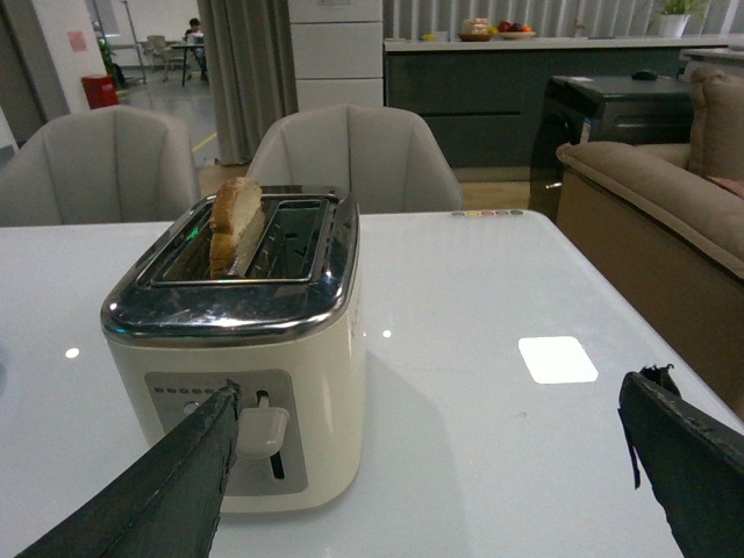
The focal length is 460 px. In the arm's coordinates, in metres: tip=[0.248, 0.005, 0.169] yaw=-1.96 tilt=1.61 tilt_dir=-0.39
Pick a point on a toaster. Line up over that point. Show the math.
Toaster: at (250, 385)
Where the gripper would land: below the image
Error right in the image ≈ -0.079 m
Error up in the image ≈ 0.123 m
Image right, in the arm's axes = (cos(yaw), sin(yaw)) = (cos(-1.96), sin(-1.96)) = (-0.379, -0.925)
Image up, in the arm's axes = (-sin(yaw), cos(yaw)) = (0.925, -0.379)
Move = error right × image right + error up × image up = -0.079 × (-0.379, -0.925) + 0.123 × (0.925, -0.379) = (0.144, 0.026) m
New position = tip + move = (0.248, 0.005) + (0.144, 0.026) = (0.392, 0.031) m
Distance to move = √(0.144² + 0.026²) = 0.146 m
Lined up already (within 0.02 m)? 0.146 ≥ 0.02, so no
